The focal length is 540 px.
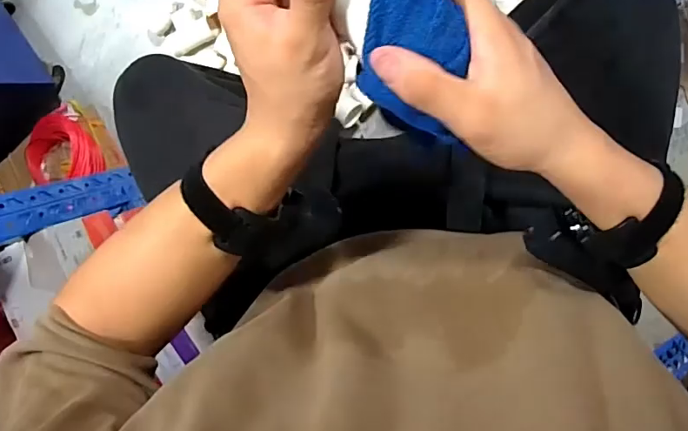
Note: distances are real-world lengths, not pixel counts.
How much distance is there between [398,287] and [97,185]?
29.99 inches

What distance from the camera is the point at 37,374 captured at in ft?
0.997

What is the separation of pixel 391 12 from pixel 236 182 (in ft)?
0.452

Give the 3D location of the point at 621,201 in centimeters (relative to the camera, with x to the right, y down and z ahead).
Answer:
(16.1, -0.2, 28.4)

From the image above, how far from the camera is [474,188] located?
452mm

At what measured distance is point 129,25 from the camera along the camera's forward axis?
1184mm

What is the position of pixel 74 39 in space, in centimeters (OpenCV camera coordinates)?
(-72.0, -44.0, 124.1)

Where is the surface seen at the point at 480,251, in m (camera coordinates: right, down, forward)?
(0.107, 0.031, 0.418)

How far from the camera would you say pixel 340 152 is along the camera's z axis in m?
0.549

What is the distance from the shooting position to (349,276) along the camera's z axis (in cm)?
43.0

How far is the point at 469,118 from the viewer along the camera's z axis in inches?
10.14

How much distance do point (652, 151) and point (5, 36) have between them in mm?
1460

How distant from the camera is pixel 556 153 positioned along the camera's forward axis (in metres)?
0.272

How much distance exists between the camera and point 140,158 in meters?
0.624

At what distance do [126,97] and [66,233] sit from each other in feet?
0.844

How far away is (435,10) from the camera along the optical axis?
258mm
